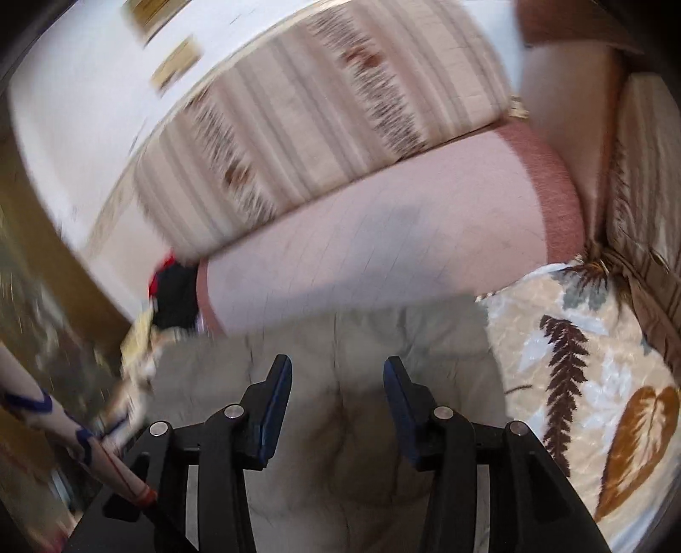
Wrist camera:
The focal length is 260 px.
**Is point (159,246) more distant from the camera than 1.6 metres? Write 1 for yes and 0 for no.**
0

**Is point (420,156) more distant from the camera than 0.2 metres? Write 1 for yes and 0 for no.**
1

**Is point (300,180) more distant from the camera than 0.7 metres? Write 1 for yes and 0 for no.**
0

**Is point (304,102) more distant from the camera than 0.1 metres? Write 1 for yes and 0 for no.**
1

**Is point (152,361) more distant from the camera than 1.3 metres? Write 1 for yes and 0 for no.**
0

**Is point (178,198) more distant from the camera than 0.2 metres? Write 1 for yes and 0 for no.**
1

